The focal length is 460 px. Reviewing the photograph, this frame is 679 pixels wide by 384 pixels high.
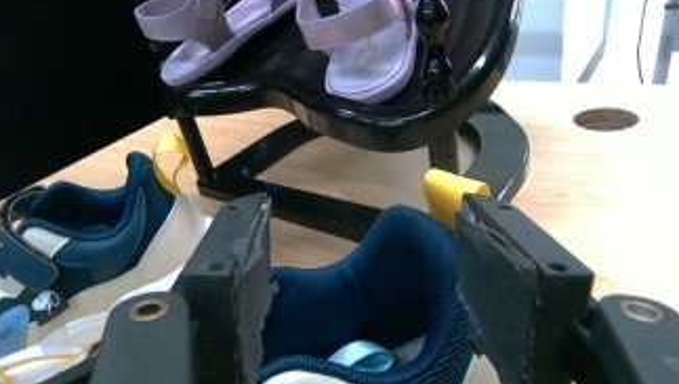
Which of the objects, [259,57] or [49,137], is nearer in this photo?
[259,57]

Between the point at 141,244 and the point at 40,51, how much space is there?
3.463 ft

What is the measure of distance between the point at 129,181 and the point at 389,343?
6.60 inches

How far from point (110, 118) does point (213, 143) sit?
2.698ft

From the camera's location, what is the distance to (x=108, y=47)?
3.852ft

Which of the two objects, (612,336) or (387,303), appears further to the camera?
(387,303)

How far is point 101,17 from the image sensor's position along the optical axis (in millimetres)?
1152

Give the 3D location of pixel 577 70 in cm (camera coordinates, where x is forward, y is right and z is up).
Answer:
(183.6, 93.5, 48.1)

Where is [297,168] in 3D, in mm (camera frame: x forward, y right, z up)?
(438, -41, 22)

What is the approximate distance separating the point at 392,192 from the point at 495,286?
0.288 meters

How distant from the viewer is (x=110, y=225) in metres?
0.288

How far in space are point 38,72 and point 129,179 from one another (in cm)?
103.2

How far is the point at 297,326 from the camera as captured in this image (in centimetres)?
18.1

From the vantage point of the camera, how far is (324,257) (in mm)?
317

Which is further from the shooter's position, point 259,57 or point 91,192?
point 259,57

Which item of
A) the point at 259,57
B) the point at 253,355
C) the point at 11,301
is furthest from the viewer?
the point at 259,57

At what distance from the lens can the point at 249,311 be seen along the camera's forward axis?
80mm

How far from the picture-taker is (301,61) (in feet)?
1.067

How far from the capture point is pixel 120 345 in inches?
2.38

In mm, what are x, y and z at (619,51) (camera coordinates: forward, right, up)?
(2159, 1292, 652)

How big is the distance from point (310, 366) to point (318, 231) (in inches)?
8.60

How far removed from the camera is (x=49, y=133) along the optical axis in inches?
42.84

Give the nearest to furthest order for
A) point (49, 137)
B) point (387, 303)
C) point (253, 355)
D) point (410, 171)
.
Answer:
1. point (253, 355)
2. point (387, 303)
3. point (410, 171)
4. point (49, 137)
